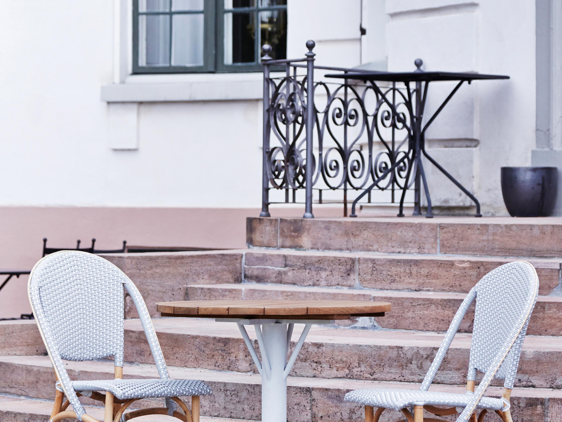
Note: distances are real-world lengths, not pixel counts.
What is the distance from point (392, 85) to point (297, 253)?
107 inches

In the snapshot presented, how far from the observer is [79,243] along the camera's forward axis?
1728 cm

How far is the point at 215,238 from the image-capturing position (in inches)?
676

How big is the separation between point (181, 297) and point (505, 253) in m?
2.07

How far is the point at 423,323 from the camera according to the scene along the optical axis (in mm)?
11187

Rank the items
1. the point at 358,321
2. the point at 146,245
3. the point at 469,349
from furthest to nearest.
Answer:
the point at 146,245 > the point at 358,321 > the point at 469,349

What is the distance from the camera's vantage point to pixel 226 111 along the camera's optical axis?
17250 mm

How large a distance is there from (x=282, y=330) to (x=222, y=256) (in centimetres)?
502

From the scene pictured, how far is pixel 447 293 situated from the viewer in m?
11.5

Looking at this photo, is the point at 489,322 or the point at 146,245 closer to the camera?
the point at 489,322

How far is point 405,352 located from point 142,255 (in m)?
3.17

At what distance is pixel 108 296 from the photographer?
29.8ft

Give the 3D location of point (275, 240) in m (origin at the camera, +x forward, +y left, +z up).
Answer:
(13.54, 0.04, -0.19)

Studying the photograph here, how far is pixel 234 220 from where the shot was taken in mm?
17098

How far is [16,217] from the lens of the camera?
18.2m

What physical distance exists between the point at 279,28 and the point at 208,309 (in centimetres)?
983

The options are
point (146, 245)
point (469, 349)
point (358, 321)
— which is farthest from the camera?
point (146, 245)

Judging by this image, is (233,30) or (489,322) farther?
(233,30)

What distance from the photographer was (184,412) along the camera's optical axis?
8.82 m

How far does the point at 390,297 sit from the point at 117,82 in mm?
7007

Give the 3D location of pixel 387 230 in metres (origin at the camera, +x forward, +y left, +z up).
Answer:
(12.60, -0.63, -0.12)

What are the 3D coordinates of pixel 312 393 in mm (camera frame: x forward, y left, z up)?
(9626, -144, -827)

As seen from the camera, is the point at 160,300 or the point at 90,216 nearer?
the point at 160,300
